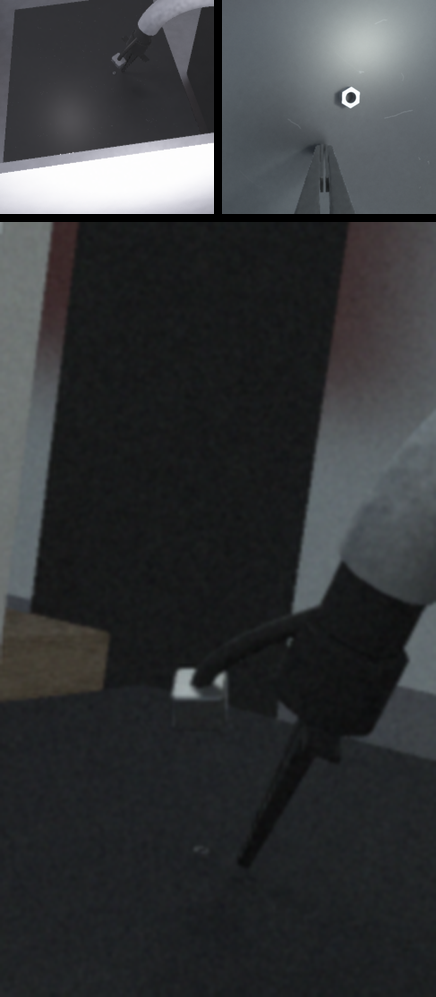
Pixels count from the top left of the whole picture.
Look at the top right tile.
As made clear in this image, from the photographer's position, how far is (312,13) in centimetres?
9.6

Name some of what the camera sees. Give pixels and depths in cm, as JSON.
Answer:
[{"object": "nut", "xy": [354, 98], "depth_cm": 10.7}]

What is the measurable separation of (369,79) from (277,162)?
0.218 ft

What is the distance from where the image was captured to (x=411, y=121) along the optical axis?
0.407ft

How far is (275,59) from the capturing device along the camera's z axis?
0.311 feet

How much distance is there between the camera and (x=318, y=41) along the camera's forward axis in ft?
0.326

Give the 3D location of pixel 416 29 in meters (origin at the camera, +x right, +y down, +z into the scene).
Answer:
(0.051, -0.045, 0.115)

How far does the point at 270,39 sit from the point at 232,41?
0.055 feet

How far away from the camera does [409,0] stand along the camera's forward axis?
11.1 cm

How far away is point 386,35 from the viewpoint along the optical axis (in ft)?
0.360

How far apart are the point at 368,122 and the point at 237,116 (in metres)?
0.070

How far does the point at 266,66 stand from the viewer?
94 millimetres

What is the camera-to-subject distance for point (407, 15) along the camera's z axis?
0.367 feet

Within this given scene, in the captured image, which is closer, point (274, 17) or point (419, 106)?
point (274, 17)

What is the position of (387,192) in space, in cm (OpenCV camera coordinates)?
(3.8, 5.5, 12.7)
